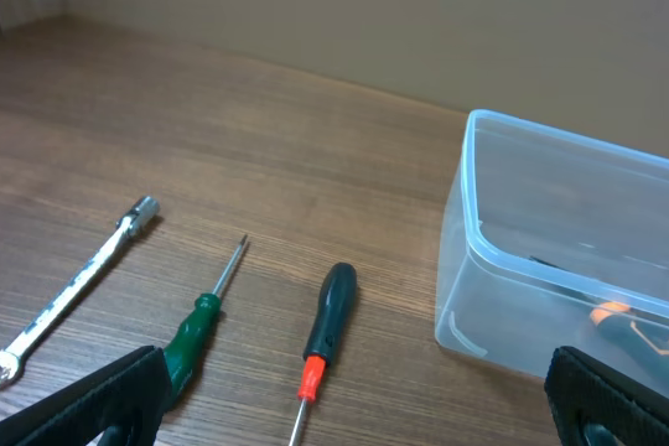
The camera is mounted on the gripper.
**Question:** In a per-half count of items, which half's total, right or left, does the green-handled screwdriver at (185, 347) add to?
**Answer:** left

**Question:** To measure how far the green-handled screwdriver at (185, 347) is from the gripper, holding the tape's zero end at the gripper, which way would the tape run as seen from the camera, right or left?
**Answer:** left

